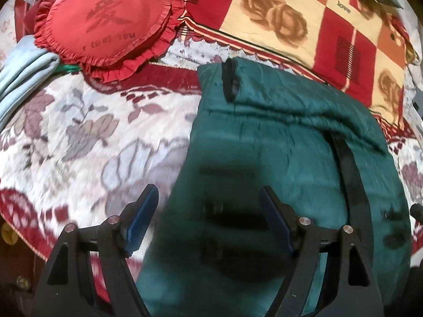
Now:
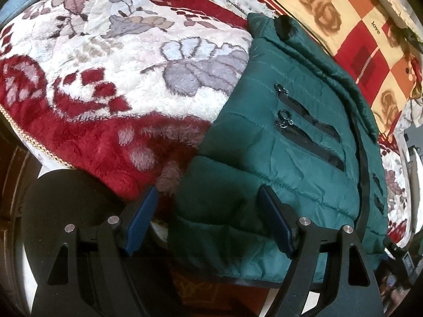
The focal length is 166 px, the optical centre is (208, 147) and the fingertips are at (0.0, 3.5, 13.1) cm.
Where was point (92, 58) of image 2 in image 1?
[58, 193]
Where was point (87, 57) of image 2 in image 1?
[55, 191]
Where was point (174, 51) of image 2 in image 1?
[112, 176]
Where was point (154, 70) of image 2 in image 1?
[100, 205]
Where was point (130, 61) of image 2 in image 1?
[82, 197]
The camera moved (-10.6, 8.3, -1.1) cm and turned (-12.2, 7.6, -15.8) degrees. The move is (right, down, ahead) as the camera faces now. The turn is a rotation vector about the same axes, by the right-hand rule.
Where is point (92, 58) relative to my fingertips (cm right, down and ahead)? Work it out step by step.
In image 1: (58, 193)
Lens distortion: too large to triangulate
Depth ≈ 15.1 cm
Right of the camera ≈ -14.8 cm
Down from the camera ≈ -11.4 cm
Offset = (right, down, depth) − fingertips = (-14.8, -11.4, 15.1) − (0.0, 3.5, 13.1) = (-14.8, -14.9, 2.0) cm
Between the fingers? no
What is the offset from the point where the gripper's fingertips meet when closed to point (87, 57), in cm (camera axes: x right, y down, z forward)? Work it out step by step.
In image 1: (55, 191)
Lens distortion: too large to triangulate
Depth ≈ 15.0 cm
Right of the camera ≈ -15.8 cm
Down from the camera ≈ -11.9 cm
Offset = (right, down, depth) − fingertips = (-15.8, -11.9, 15.0) − (0.0, 3.5, 13.1) = (-15.8, -15.4, 1.9) cm
Between the fingers? no
